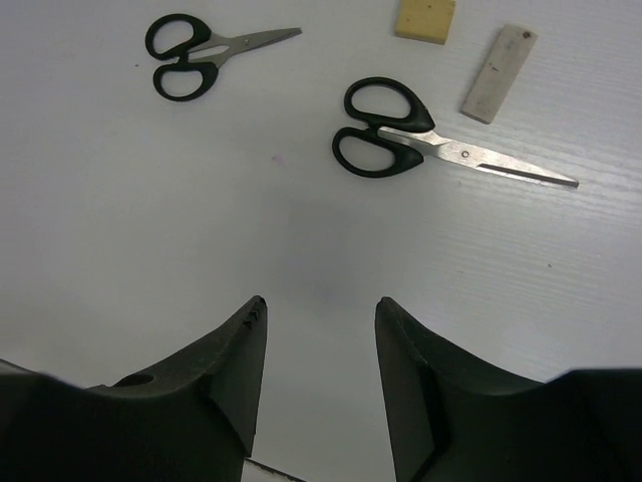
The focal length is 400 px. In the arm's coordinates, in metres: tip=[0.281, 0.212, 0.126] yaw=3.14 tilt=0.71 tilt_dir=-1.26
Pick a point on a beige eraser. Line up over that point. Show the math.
Beige eraser: pixel (424, 20)
Where the gripper would land: (372, 242)
Gap right in the picture ≈ 0.033 m
Gap up in the picture ≈ 0.140 m
Picture right, in the arm's axes = (cos(yaw), sin(yaw)) = (cos(3.14), sin(3.14)) = (-1.000, 0.002)
Picture up, in the arm's axes = (-sin(yaw), cos(yaw)) = (-0.002, -1.000)
Move = gap right × picture right + gap up × picture up = 0.033 × (-1.000, 0.002) + 0.140 × (-0.002, -1.000) = (-0.033, -0.140) m
New position = tip + move = (0.281, 0.212) + (-0.033, -0.140) = (0.248, 0.072) m
Distance to move = √((-0.033)² + (-0.140)²) = 0.144 m
Lined up already (within 0.02 m)? 0.144 ≥ 0.02, so no
